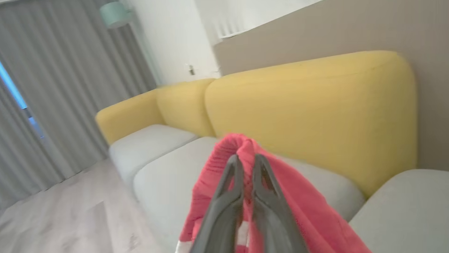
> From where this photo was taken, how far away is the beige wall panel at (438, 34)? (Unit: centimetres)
68.2 centimetres
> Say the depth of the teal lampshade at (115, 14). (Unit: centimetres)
249.4 centimetres
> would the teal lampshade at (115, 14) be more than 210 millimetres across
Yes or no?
yes
